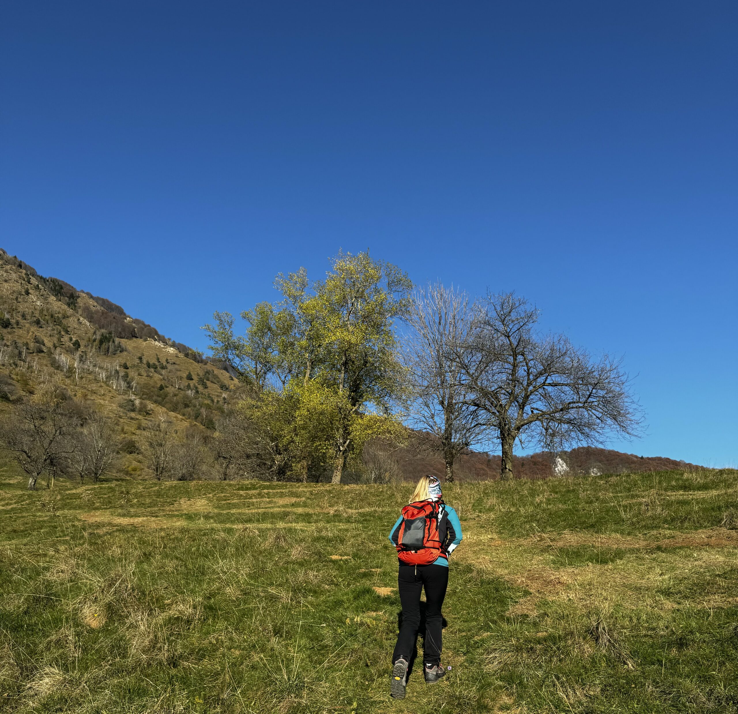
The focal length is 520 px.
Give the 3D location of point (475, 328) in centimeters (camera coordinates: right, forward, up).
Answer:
(623, 3019, 167)

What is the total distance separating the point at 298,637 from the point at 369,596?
6.45 ft

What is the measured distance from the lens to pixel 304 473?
1414 inches

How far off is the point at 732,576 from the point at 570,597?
256 centimetres

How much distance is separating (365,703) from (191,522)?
12727mm

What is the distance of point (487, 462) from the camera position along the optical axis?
69.6m

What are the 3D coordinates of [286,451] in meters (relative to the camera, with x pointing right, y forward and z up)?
(-6.18, 38.59, -7.01)

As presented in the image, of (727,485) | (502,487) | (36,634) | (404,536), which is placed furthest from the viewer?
(502,487)

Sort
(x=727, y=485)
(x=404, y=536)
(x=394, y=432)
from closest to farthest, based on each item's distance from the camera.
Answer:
(x=404, y=536)
(x=727, y=485)
(x=394, y=432)

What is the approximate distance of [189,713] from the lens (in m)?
5.49

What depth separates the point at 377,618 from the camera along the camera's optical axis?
321 inches

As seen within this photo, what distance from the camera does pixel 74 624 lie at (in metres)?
7.77

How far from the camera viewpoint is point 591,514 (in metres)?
14.2

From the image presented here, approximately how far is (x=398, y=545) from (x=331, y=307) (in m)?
26.5

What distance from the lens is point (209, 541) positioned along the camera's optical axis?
13.1 meters

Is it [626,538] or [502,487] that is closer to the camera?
[626,538]

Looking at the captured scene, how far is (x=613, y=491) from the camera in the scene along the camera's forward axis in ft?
54.5

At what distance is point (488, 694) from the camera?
5.65 metres

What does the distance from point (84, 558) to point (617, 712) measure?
11.0 meters

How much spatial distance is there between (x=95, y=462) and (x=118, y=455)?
1026 inches

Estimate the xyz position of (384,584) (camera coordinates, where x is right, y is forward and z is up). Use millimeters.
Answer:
(298, 9797, -4309)

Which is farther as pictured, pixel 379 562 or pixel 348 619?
pixel 379 562
